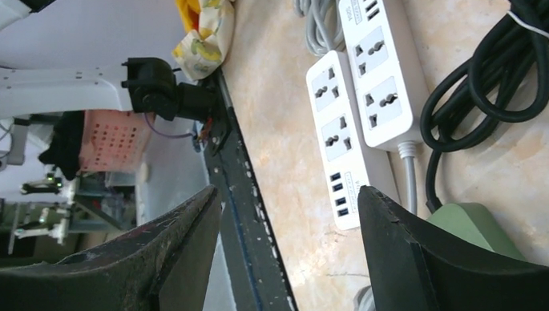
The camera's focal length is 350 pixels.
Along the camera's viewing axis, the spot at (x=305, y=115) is 16.0 inches out.
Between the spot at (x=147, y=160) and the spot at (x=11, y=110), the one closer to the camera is the spot at (x=11, y=110).
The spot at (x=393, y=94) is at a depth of 10.2 inches.
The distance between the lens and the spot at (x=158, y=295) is 3.3 inches.
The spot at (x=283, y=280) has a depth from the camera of 16.0 inches.
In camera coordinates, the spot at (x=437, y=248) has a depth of 3.1 inches.
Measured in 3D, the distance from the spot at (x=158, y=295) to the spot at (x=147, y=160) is 39.3 inches.
